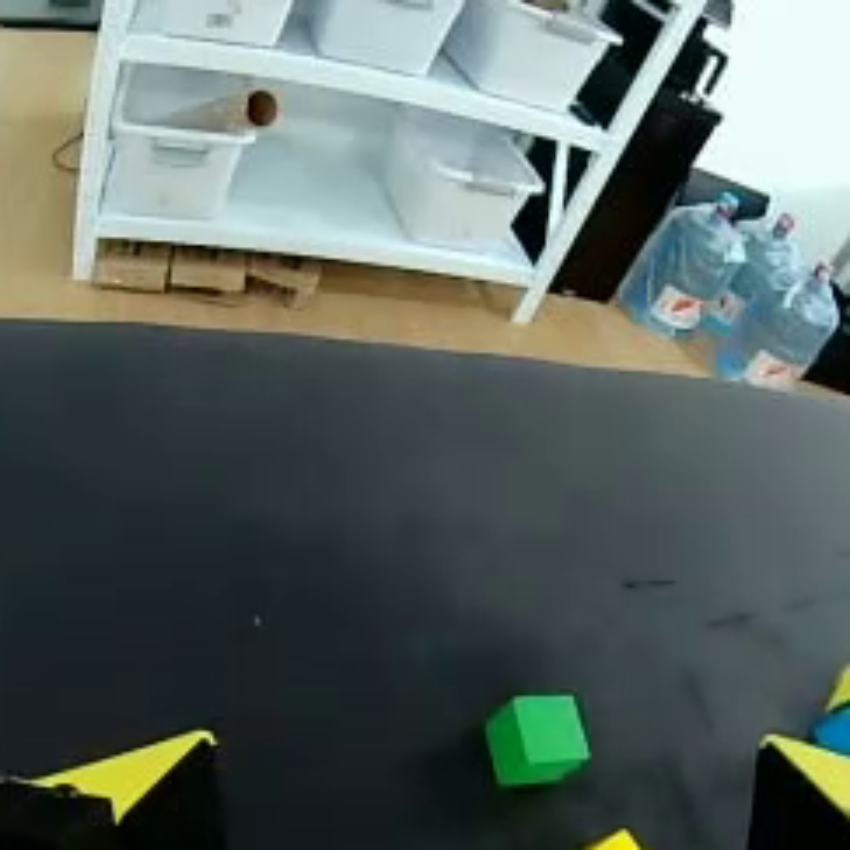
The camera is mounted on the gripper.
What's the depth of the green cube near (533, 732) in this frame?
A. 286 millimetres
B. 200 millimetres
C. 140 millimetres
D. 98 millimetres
A
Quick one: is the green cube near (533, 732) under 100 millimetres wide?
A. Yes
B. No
A
